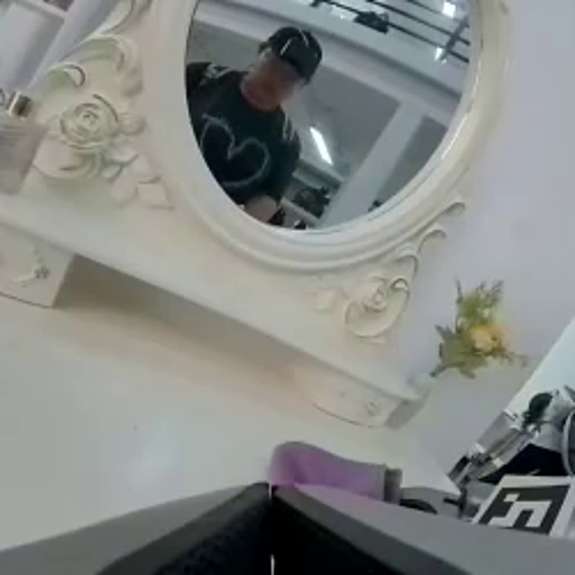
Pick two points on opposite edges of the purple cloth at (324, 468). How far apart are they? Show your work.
True span ≈ 10.7 cm
Endpoints: (269, 462), (386, 476)
Span in the image = √((386 - 269)² + (476 - 462)²) = 118 px
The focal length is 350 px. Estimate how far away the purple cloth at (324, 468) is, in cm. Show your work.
Distance = focal length · true span / span in the image = 350 · 10.7 / 118 = 31.7 cm
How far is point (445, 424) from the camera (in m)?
0.779
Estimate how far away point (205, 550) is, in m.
0.072
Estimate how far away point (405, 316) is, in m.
0.641
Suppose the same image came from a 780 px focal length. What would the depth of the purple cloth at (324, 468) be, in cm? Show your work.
Distance = focal length · true span / span in the image = 780 · 10.7 / 118 = 70.7 cm
